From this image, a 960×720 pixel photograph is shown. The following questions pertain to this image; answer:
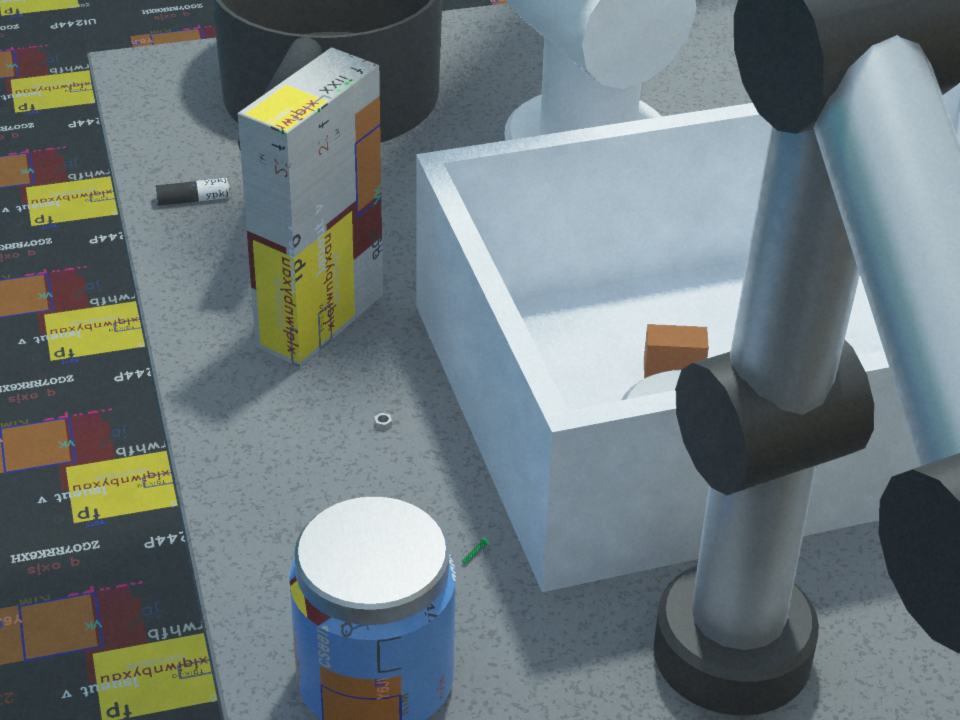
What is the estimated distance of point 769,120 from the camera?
0.73 meters

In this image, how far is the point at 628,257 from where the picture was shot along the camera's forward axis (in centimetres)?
120.6

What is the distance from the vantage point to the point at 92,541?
6.659 ft

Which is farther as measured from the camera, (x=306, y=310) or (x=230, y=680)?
(x=306, y=310)

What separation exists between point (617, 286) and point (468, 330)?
178 mm

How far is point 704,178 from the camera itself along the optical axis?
1.18 meters

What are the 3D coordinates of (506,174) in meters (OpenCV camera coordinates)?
(0.016, -0.115, 1.132)

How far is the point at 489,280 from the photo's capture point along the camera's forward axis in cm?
102.5

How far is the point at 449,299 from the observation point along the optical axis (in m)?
1.10

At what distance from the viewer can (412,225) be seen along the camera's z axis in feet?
4.15

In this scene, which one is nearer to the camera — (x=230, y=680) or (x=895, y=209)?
(x=895, y=209)

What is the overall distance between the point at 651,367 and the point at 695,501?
15.5 cm

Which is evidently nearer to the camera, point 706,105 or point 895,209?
point 895,209

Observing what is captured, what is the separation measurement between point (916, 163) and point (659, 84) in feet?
2.50

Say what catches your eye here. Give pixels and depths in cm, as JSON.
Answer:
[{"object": "jar", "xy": [373, 612], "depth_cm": 86.9}, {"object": "nut", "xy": [383, 418], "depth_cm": 111.1}]

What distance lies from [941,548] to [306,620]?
1.234 ft

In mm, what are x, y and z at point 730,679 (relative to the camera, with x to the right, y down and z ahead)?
(127, 161, 924)

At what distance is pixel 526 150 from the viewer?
1125 mm
